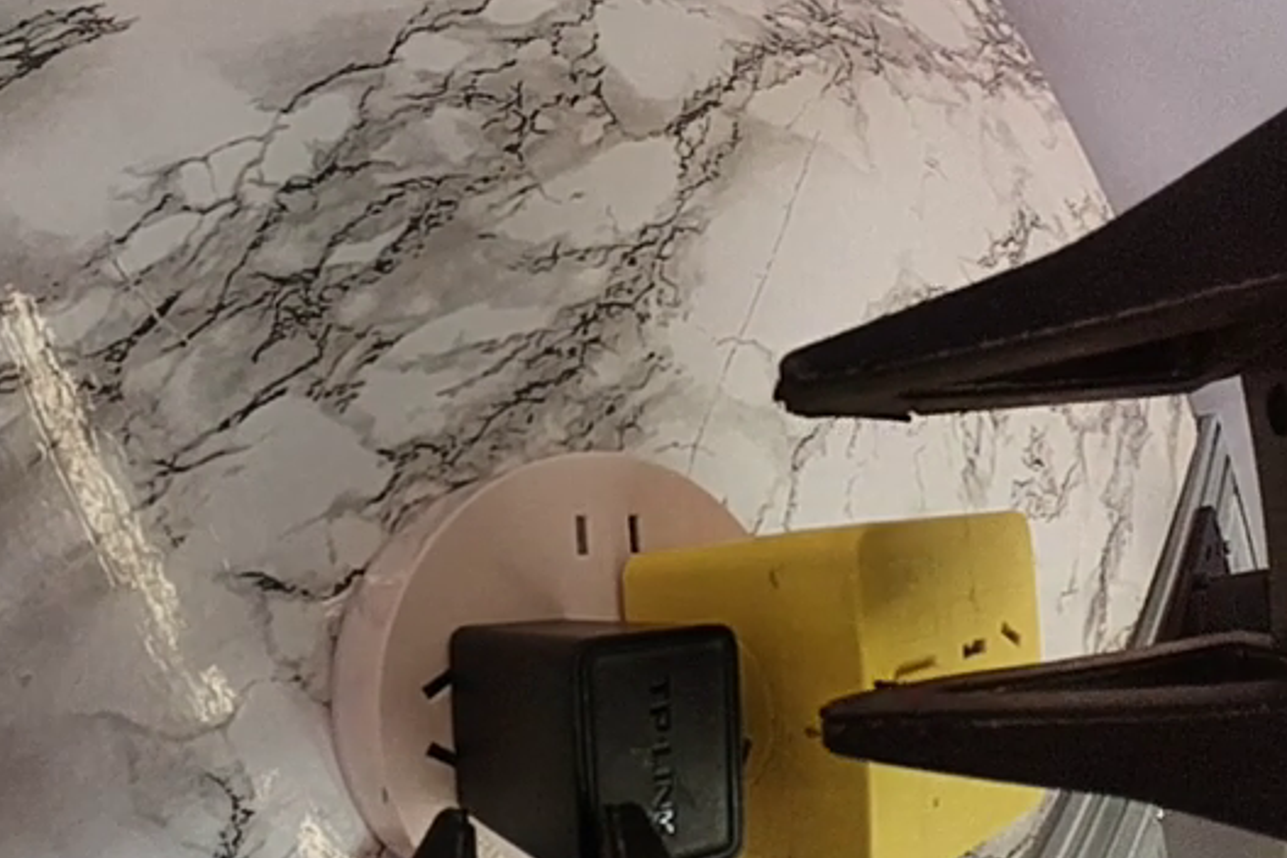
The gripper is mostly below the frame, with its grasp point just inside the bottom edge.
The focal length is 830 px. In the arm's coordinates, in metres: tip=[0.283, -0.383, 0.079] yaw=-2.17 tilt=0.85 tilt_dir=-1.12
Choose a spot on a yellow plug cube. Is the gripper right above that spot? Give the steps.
Yellow plug cube: at (841, 609)
Spot straight below the gripper: (407, 786)
Gap right in the picture ≈ 0.045 m
Gap up in the picture ≈ 0.028 m
Picture right, in the arm's axes = (cos(yaw), sin(yaw)) = (cos(-2.17), sin(-2.17)) = (-0.564, -0.826)
Picture up, in the arm's axes = (-sin(yaw), cos(yaw)) = (0.826, -0.564)
Move = gap right × picture right + gap up × picture up = 0.045 × (-0.564, -0.826) + 0.028 × (0.826, -0.564) = (-0.002, -0.053) m
Goal = tip + move = (0.283, -0.383) + (-0.002, -0.053) = (0.281, -0.436) m
Length of the move = √((-0.002)² + (-0.053)²) = 0.053 m
Lined up (within 0.02 m)? 0.053 ≥ 0.02, so no
